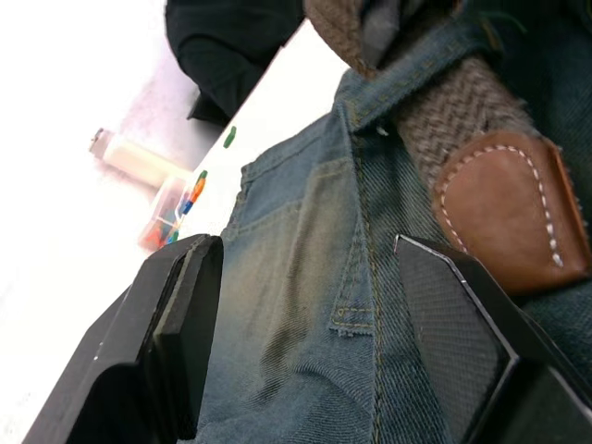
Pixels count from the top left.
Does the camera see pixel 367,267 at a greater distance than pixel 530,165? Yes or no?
Yes.
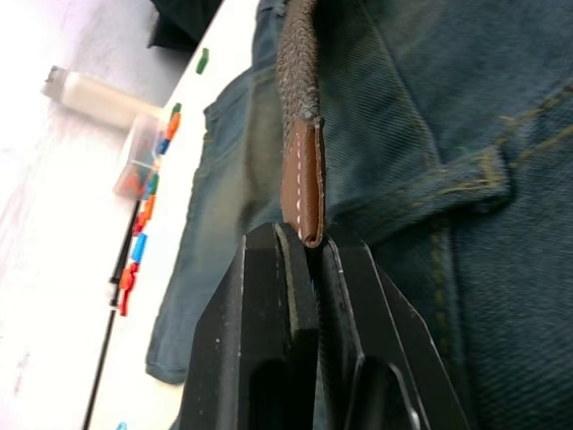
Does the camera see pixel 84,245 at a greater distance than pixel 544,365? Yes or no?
Yes.
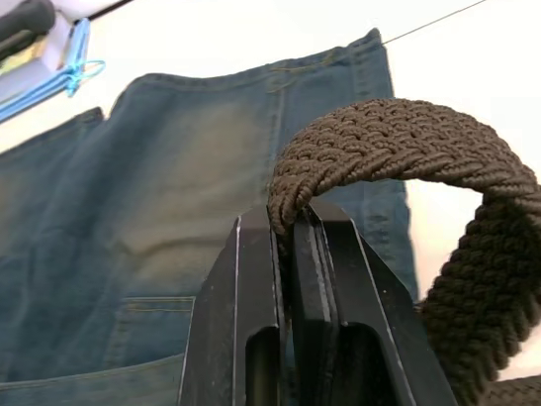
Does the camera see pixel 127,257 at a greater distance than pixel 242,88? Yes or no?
No.
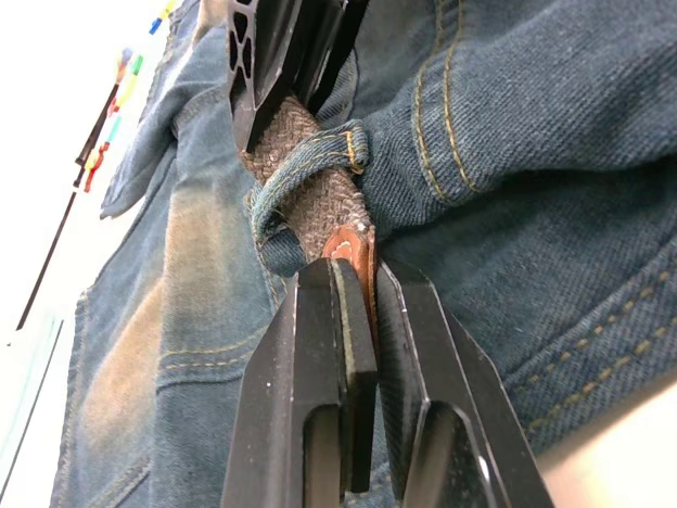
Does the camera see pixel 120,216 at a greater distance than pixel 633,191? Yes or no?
Yes.
